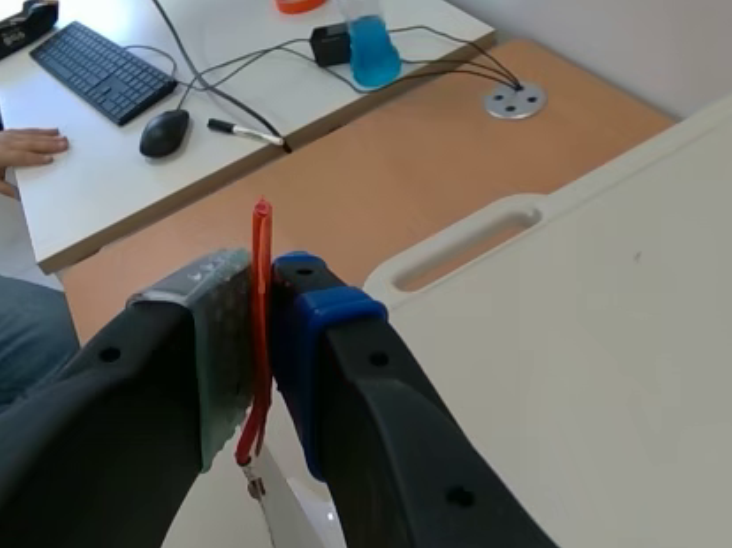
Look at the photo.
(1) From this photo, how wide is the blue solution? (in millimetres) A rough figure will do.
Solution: about 61mm
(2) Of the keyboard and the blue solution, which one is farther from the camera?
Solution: the keyboard
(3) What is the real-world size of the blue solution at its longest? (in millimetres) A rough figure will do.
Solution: about 92mm
